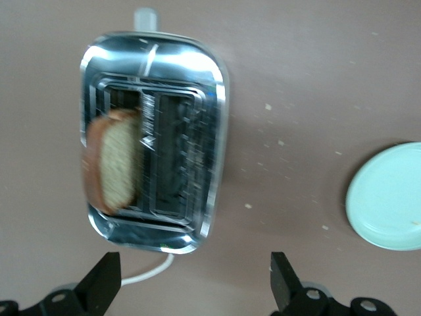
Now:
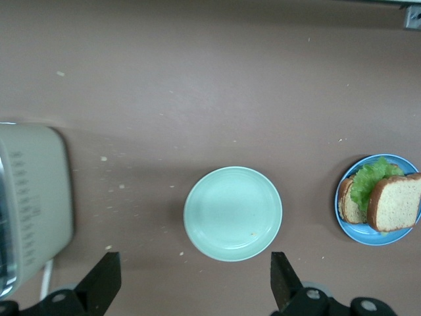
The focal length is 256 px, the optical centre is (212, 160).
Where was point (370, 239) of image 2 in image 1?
out of view
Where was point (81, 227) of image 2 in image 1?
[224, 179]
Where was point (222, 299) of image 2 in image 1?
[352, 282]
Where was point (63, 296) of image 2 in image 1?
on the gripper
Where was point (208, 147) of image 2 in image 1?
[398, 113]
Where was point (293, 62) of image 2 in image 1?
out of view
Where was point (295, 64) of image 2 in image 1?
out of view
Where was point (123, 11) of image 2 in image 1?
out of view
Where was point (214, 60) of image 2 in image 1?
out of view
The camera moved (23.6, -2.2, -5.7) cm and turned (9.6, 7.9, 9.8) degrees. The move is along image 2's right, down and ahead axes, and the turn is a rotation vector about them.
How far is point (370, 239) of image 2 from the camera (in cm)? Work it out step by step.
Same point in image 1: out of view, so can't triangulate
Depth by eye ≈ 54.3 cm
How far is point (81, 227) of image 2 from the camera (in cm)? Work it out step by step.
Same point in image 1: (224, 179)
Lens distortion: small
Without the rotation = (224, 179) rotated by (-9.6, -7.9, -9.8) degrees = (195, 224)
Parallax in x = 195 - 81 = 114 px
Pixels from centre = 195 - 212 = -17 px
Depth = (focal length · move right - pixels from centre · move ahead) / parallax = (256 · 23.6 - (-17) · (-5.7)) / 114 = (6041.6 - 96.9) / 114 = 5944.7 / 114 = 52.1 cm
